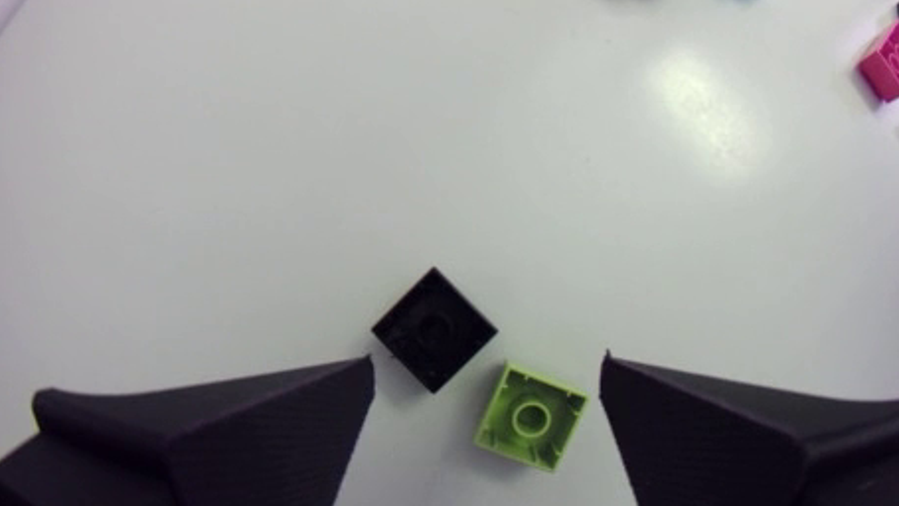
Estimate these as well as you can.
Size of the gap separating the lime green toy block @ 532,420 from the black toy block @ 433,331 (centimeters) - 1.4 cm
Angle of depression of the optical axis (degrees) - 82°
